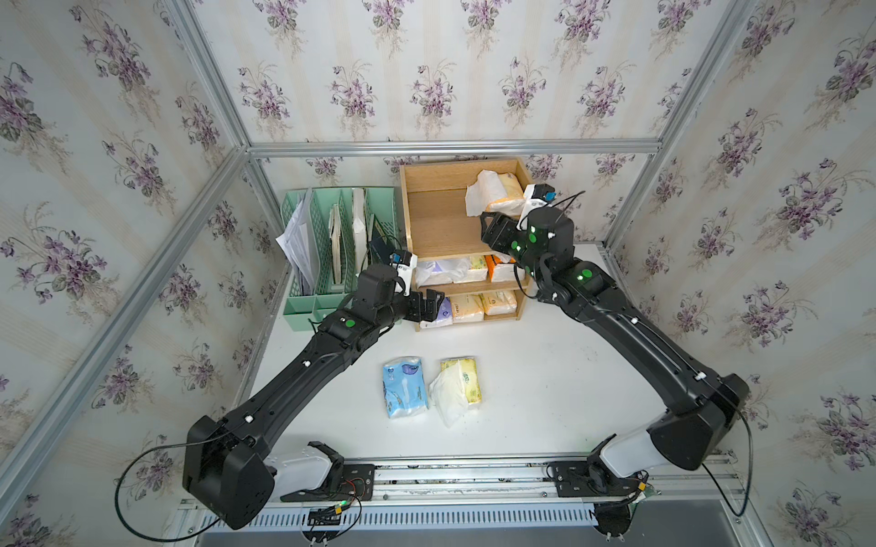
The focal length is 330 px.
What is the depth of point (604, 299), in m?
0.49
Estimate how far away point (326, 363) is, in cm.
49.7
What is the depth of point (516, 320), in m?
1.03
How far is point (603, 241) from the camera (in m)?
1.27
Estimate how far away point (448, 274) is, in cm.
84.9
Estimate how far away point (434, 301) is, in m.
0.69
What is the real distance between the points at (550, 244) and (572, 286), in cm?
7.2
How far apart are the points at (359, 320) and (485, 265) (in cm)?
41.2
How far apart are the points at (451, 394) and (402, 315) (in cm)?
27.5
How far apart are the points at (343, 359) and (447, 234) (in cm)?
40.7
